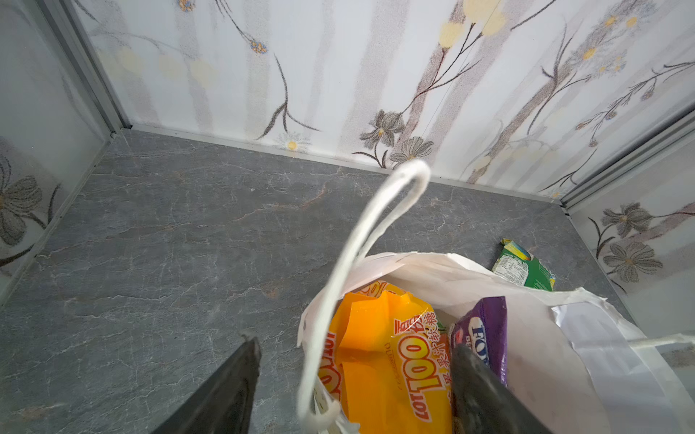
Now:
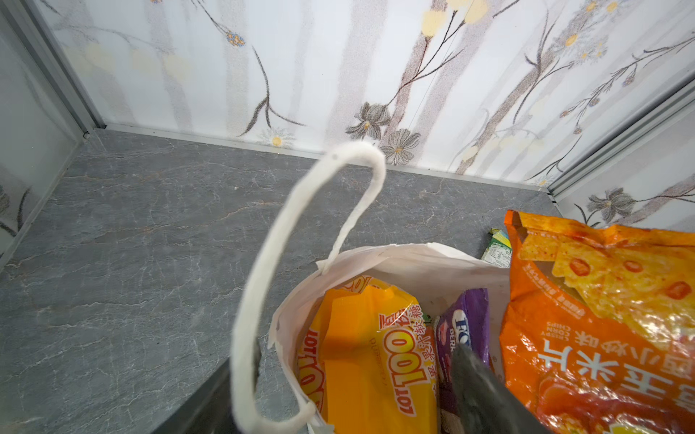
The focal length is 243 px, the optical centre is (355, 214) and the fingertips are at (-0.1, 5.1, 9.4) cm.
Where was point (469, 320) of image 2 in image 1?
[486, 328]
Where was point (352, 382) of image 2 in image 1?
[369, 384]
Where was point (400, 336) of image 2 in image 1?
[414, 342]
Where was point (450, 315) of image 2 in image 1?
[466, 322]
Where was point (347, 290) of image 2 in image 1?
[364, 295]
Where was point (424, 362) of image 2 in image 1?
[439, 369]
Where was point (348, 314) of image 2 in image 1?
[365, 318]
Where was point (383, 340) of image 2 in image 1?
[398, 345]
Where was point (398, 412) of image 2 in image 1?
[414, 416]
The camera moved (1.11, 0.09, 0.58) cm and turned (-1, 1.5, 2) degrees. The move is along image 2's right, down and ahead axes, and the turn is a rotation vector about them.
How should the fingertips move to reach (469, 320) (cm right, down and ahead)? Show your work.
Match in image 1: (486, 328)
Lens distortion: small
With the camera's turn undone = (486, 328) rotated by (1, -1.5, -2) degrees = (481, 317)
Shift in x = 481 − 469 = 12 px
Pixels from centre = 481 − 355 = 126 px
Depth = (focal length × move right − pixels from centre × move ahead) ÷ shift = (243 × 1.11 − 126 × 0.58) ÷ 12 = (269.73 − 73.08) ÷ 12 = 196.65 ÷ 12 = 16.4 cm
Right of the camera ≈ 7.7 cm
Down from the camera ≈ 6.7 cm
Offset = (right, down, depth) − fingertips = (7.7, 6.7, 16.4) − (-0.1, 5.1, 9.4) = (7.8, 1.6, 7.0) cm
If I closed now, would that point be between the fingertips? no
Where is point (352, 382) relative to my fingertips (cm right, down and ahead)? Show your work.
Match in image 1: (369, 384)
Lens distortion: small
With the camera's turn undone = (369, 384) rotated by (1, -1.5, -2) degrees = (368, 377)
Shift in x = 368 − 352 = 16 px
Pixels from centre = 368 − 355 = 13 px
Depth = (focal length × move right − pixels from centre × move ahead) ÷ shift = (243 × 1.11 − 13 × 0.58) ÷ 16 = (269.73 − 7.54) ÷ 16 = 262.19 ÷ 16 = 16.4 cm
Right of the camera ≈ -0.2 cm
Down from the camera ≈ 10.6 cm
Offset = (right, down, depth) − fingertips = (-0.2, 10.6, 16.4) − (-0.1, 5.1, 9.4) = (-0.1, 5.5, 7.0) cm
If I closed now, would that point be between the fingertips? no
